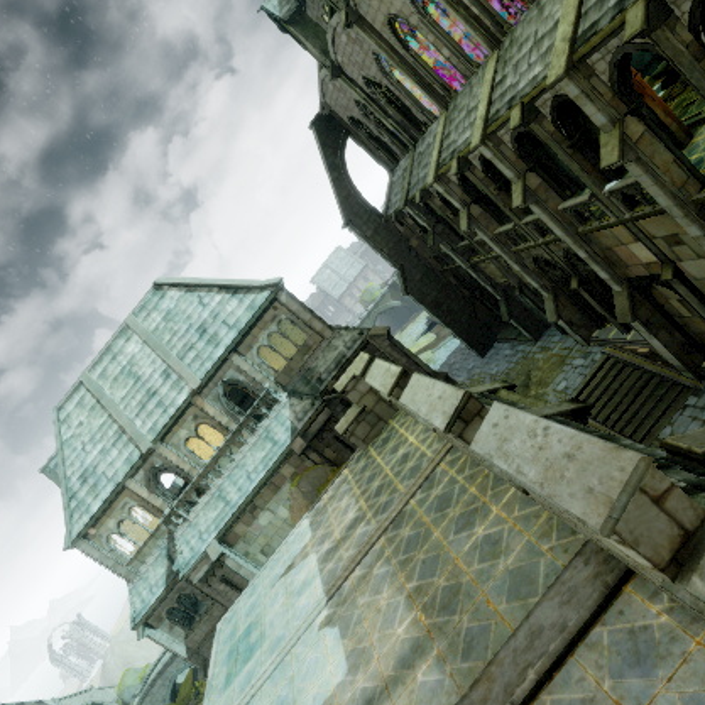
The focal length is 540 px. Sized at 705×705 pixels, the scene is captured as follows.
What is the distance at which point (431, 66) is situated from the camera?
26564mm

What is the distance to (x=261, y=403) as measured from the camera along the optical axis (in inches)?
1124

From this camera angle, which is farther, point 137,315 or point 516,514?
point 137,315

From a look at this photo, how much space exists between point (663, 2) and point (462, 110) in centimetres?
1264

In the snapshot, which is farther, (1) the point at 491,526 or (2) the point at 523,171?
(2) the point at 523,171

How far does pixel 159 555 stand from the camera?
3005 centimetres

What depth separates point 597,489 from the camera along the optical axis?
4146mm

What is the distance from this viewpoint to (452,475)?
10192mm

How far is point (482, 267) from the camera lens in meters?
33.8

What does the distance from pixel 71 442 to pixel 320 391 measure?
15.3 metres

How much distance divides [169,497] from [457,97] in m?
25.6

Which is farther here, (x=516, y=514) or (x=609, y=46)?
(x=609, y=46)

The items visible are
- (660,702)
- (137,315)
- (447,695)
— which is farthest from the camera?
(137,315)

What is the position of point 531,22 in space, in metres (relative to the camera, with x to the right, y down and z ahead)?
(5.86, -10.72, 18.58)

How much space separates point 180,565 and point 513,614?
2499 cm

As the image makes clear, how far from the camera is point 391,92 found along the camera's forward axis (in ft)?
107

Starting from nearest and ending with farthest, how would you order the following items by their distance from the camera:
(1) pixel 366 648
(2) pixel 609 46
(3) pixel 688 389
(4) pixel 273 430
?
(1) pixel 366 648 → (2) pixel 609 46 → (3) pixel 688 389 → (4) pixel 273 430

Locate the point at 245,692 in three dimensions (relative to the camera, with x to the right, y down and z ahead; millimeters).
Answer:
(-2281, 7247, 10990)

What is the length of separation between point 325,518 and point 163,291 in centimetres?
2303

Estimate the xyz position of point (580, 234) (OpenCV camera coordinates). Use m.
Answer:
(9.15, -4.65, 22.15)

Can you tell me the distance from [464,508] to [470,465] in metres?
1.02

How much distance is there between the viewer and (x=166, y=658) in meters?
51.1

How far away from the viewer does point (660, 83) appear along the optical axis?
27415 millimetres
